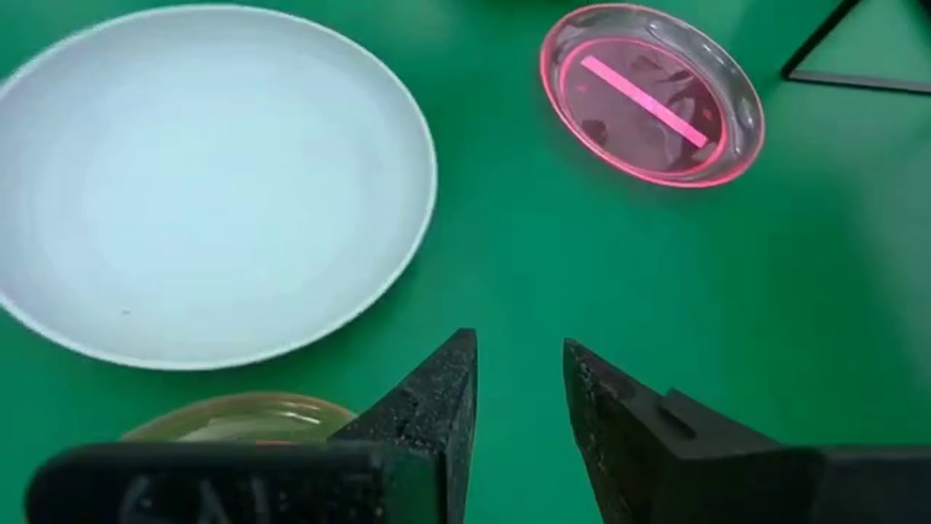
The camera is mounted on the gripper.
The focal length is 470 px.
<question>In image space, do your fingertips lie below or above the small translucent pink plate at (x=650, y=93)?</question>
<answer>The fingertips appear below the small translucent pink plate at (x=650, y=93) in the photo.</answer>
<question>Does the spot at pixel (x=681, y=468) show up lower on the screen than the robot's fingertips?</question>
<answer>Yes.</answer>
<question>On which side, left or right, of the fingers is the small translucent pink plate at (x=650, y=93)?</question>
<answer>Horizontally, the small translucent pink plate at (x=650, y=93) is offset from the gripper to the right.</answer>
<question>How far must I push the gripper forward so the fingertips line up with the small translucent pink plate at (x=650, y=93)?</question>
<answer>Moving straight along its axis, the tool tip reaches the level of the small translucent pink plate at (x=650, y=93) after 244 mm.</answer>
